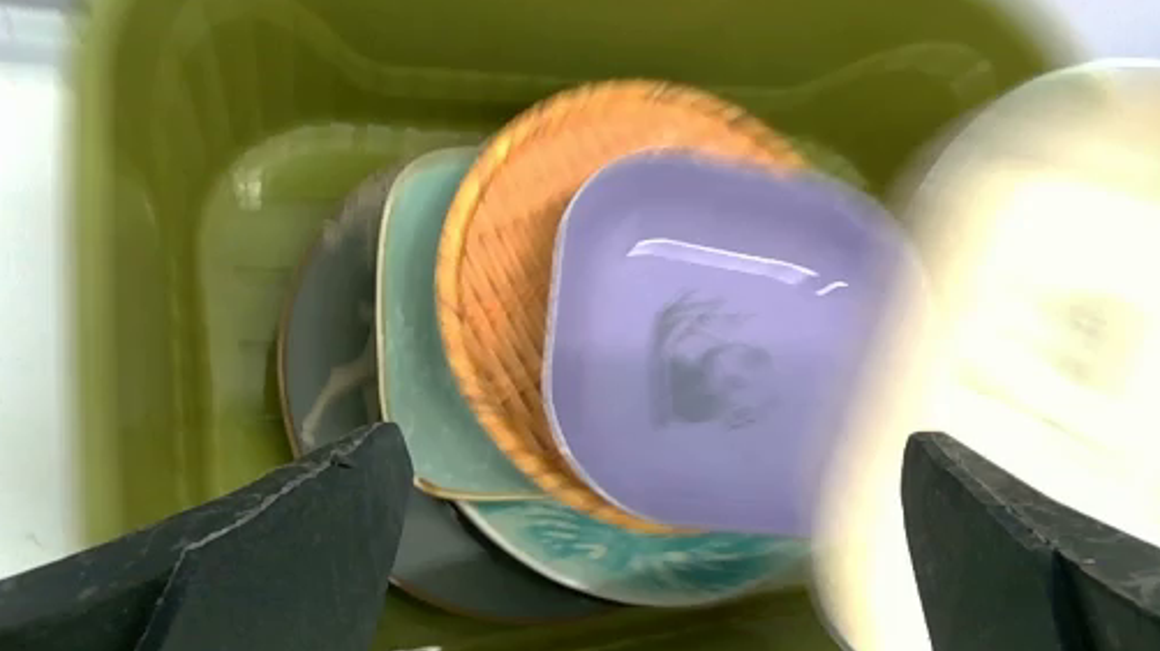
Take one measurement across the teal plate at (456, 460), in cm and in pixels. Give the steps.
Real size ≈ 12.2 cm
Edge pixels: (410, 165), (468, 500)
Size in pixels = √((468 - 410)² + (500 - 165)²) = 340 px
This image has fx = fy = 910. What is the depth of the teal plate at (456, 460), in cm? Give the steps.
Depth = focal length · real size / size in pixels = 910 · 12.2 / 340 = 32.7 cm
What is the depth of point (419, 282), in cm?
32.0
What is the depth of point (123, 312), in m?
0.250
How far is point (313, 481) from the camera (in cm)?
11.6
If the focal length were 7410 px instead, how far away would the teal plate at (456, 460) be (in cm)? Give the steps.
Depth = focal length · real size / size in pixels = 7410 · 12.2 / 340 = 265.9 cm
